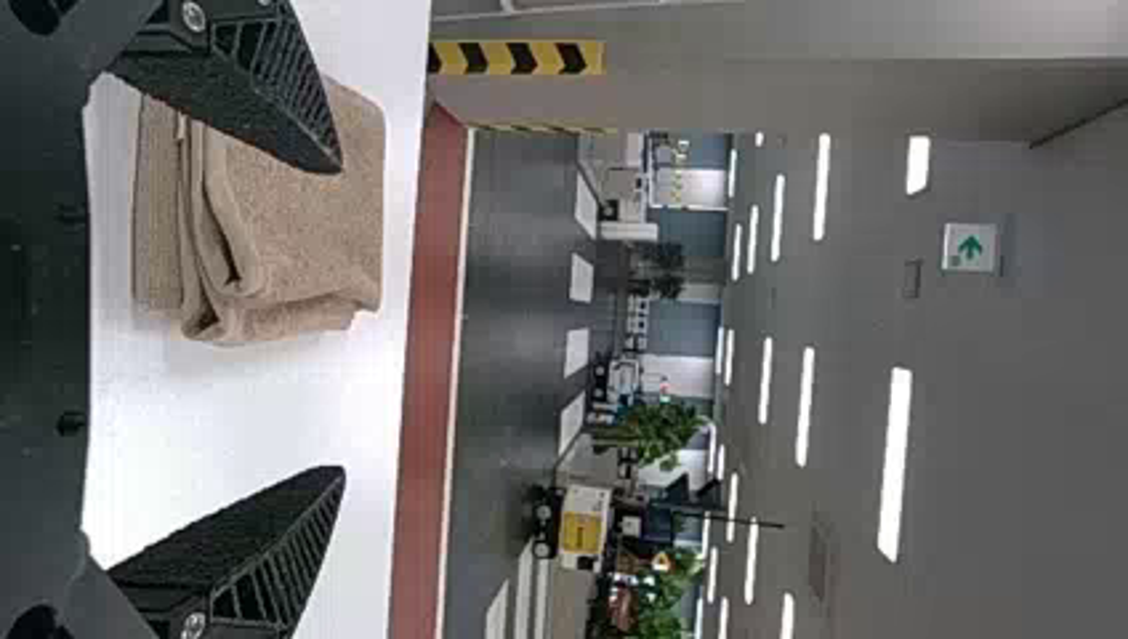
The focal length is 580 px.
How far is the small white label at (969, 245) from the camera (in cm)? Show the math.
Physical span ≈ 21.8 cm
Edges: (969, 224), (969, 270)
Span in the image = 270 - 224 = 46 px
Depth = focal length * physical span / span in the image = 580 * 21.8 / 46 = 274.9 cm
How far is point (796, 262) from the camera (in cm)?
712.4
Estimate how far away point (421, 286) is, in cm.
278.3
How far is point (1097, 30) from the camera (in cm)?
184.5
